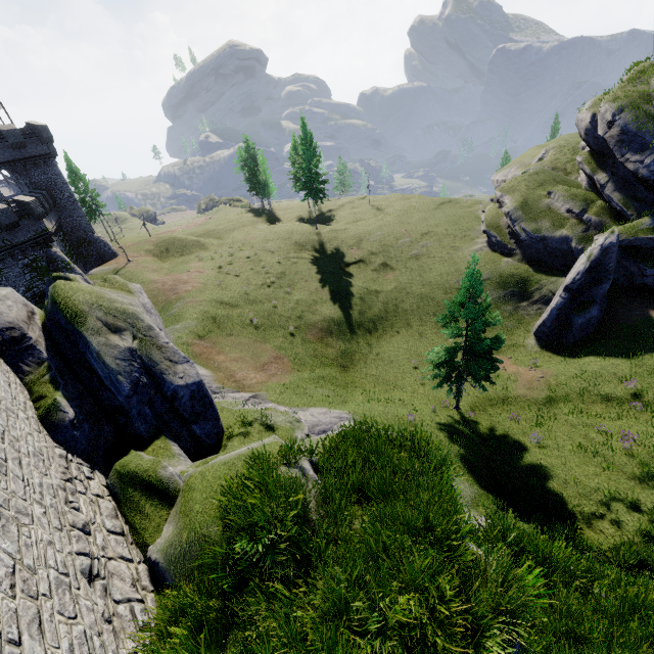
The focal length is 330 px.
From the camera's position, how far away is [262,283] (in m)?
37.7

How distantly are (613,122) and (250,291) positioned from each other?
3490 cm

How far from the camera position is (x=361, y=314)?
35.1 meters

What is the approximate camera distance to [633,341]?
75.5 ft

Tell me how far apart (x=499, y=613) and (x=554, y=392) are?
69.6 ft

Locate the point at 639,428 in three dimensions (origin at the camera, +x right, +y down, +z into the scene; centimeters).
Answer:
(1687, 549, 1767)

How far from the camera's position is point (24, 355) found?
10172mm

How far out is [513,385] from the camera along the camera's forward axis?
23.7 meters

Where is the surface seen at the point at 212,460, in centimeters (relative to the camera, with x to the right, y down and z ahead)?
(-354, 410, 1006)

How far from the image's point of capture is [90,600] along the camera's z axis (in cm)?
557

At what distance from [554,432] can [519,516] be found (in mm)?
6935

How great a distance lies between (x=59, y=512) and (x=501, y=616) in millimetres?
8286

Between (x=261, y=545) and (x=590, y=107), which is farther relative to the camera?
(x=590, y=107)

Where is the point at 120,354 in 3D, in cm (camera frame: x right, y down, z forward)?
(-695, 91, 1098)

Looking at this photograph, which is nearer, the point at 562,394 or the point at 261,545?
the point at 261,545

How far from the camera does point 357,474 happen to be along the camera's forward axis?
309 inches

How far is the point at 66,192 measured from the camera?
3984 cm

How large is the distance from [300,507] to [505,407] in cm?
2083

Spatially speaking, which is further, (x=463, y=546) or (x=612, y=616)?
(x=612, y=616)

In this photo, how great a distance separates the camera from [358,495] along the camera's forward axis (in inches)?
304

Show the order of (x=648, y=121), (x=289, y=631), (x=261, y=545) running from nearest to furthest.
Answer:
(x=289, y=631) → (x=261, y=545) → (x=648, y=121)

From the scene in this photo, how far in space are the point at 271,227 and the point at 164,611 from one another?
171 feet

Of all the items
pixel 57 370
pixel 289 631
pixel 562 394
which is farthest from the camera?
pixel 562 394
